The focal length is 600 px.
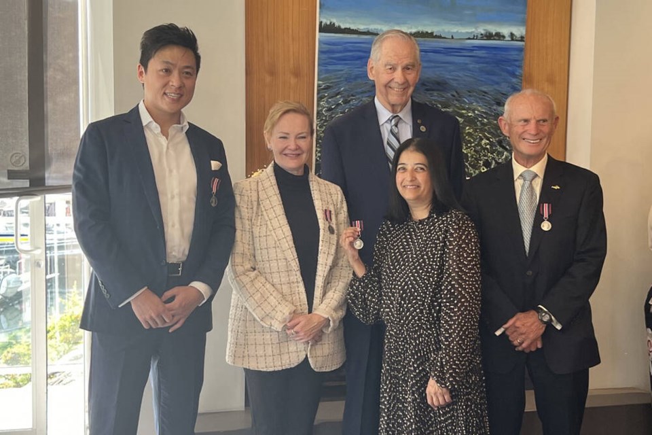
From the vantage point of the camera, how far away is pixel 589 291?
218 centimetres

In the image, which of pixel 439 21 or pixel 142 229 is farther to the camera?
pixel 439 21

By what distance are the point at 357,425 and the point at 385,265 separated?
2.13ft

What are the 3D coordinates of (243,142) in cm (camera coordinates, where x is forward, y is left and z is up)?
(317, 44, 40)

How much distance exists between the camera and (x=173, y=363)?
6.81 feet

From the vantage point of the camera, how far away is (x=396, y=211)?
7.13ft

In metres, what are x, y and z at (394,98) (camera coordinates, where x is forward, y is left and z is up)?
(2.39, -0.28, 0.47)

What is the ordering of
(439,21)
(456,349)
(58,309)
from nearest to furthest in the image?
(456,349), (58,309), (439,21)

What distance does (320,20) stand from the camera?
3301 millimetres

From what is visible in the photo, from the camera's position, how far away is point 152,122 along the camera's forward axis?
2.09 metres

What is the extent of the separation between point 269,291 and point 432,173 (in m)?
0.71

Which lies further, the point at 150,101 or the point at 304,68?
the point at 304,68

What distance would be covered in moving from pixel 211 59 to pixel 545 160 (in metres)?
1.73

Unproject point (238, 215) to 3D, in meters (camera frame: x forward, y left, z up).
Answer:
(2.20, 0.32, 0.01)

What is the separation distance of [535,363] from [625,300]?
65.8 inches

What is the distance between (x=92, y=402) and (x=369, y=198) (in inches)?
49.0

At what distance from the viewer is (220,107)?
3107 mm

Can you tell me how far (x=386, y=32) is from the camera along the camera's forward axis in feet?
7.95

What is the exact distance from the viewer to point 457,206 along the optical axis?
82.0 inches

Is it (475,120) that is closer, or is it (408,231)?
(408,231)

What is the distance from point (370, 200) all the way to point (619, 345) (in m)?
2.15

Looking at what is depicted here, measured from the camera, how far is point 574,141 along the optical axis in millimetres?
3617

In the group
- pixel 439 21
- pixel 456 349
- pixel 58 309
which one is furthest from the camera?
pixel 439 21
